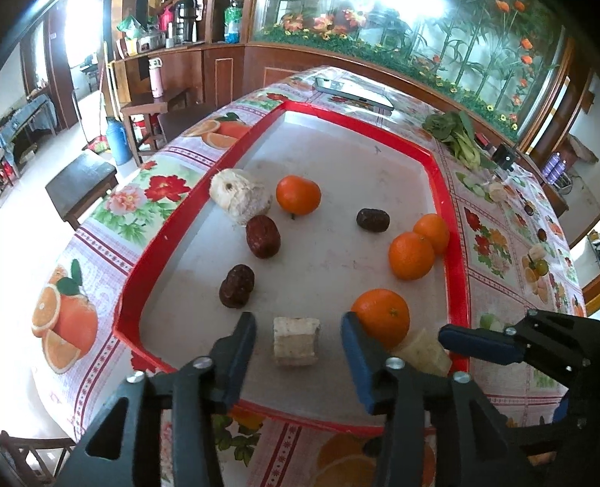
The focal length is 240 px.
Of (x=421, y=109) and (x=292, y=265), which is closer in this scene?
(x=292, y=265)

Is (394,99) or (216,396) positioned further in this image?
(394,99)

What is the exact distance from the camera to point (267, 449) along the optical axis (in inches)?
3.44

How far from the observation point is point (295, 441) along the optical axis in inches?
3.68

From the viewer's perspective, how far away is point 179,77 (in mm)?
1017

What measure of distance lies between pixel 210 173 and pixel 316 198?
8.1 centimetres

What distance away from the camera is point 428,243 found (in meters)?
0.156

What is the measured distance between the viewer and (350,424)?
10.2 cm

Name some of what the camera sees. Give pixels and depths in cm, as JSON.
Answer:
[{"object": "pale cut chunk", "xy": [296, 340], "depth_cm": 10.5}, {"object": "pale peeled fruit", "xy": [240, 197], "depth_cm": 14.7}, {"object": "red-rimmed tray", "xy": [175, 220], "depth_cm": 13.4}]

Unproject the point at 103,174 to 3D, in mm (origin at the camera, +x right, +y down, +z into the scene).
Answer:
(-652, -244, 553)

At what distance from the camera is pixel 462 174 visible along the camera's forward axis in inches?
12.09

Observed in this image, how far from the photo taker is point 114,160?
125.4cm

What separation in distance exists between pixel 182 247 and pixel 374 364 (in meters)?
0.135

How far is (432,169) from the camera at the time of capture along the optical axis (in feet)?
0.804

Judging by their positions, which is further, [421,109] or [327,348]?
[421,109]

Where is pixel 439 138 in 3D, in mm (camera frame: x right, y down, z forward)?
(271, -207, 364)

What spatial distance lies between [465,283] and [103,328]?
0.836 feet

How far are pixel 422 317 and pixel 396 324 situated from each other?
53 millimetres
